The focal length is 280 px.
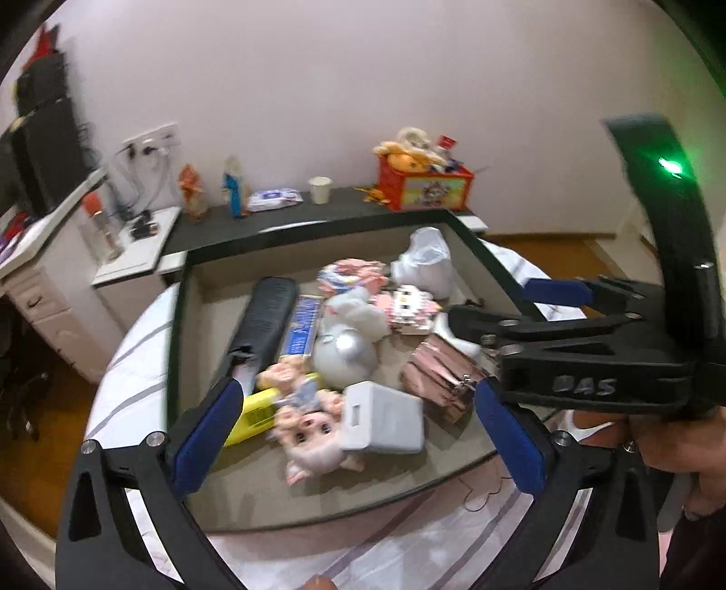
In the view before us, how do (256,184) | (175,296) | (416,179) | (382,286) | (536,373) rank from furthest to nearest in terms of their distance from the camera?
(256,184) > (416,179) > (382,286) > (175,296) > (536,373)

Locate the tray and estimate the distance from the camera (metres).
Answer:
(179, 327), 0.189 metres

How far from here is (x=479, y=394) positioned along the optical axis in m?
0.10

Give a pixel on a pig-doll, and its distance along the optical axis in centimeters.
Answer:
(309,427), 14.8 centimeters

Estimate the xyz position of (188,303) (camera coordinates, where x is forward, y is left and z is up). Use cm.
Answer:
(21.5, 14.9, -0.4)

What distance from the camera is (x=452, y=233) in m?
0.29

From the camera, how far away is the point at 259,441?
0.568 feet

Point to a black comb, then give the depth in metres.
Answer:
(263, 322), 0.227 metres

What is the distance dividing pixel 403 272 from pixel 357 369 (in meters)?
0.11

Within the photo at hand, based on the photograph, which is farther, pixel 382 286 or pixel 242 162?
pixel 242 162

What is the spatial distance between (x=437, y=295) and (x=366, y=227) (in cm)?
9.8

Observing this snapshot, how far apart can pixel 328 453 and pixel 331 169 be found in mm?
1101

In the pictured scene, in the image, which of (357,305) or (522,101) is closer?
(357,305)

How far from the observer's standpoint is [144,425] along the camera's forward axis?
0.17 m

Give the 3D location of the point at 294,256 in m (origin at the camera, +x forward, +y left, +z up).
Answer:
(0.270, 0.061, 0.042)

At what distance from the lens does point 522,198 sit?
1376 millimetres

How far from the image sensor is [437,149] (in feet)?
3.33

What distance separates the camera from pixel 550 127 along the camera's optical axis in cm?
103.6

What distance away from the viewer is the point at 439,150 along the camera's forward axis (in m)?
1.01

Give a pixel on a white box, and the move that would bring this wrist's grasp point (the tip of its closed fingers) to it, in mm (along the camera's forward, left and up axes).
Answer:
[384, 418], offset (19, -16, -34)

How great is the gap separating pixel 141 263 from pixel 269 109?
69.5 cm
